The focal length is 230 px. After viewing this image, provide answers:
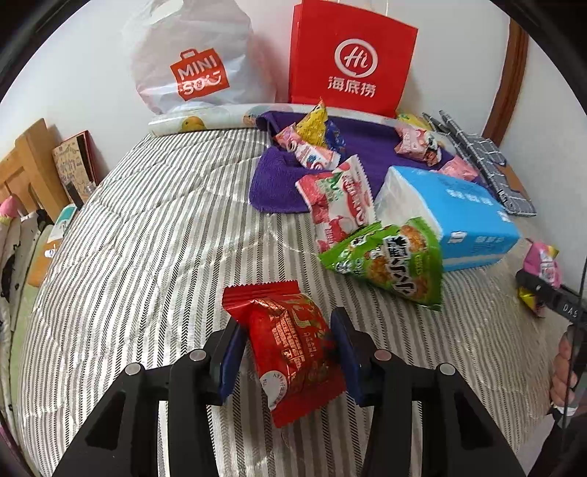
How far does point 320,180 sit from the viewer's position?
0.16m

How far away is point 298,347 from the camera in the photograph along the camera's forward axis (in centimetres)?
8.5

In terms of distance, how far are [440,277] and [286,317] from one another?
4.22 inches

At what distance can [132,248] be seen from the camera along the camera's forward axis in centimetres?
16.2

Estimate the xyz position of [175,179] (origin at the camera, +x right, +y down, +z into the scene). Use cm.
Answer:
(-13.5, -8.9, 23.3)

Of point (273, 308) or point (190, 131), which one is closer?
point (273, 308)

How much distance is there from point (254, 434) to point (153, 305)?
0.10 meters

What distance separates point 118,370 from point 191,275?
88 millimetres

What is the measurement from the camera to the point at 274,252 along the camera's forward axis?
0.566 feet

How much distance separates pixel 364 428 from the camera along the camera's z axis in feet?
0.31

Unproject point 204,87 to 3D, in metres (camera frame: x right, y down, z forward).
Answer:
(-0.142, -0.283, 0.283)

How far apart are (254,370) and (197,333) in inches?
1.64

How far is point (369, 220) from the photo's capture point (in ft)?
0.65

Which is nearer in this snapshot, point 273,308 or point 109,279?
point 273,308

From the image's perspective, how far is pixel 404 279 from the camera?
0.13 m

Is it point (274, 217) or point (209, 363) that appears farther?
point (274, 217)

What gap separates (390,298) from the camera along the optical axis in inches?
5.92

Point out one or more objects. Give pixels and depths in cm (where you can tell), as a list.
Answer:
- white Miniso plastic bag [198, 62]
- blue tissue pack [451, 213]: 13.5 cm
- green snack bag [393, 262]: 13.2 cm
- red Hi paper bag [349, 59]
- red snack pack [290, 349]: 8.4 cm
- purple towel [279, 180]: 18.4 cm
